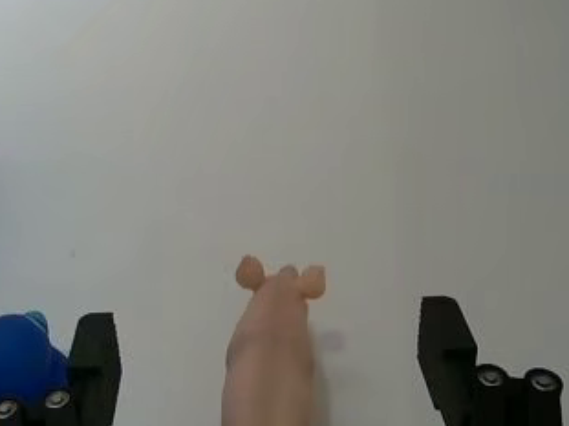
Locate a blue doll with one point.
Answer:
x=8, y=353
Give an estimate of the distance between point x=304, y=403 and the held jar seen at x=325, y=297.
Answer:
Not found.
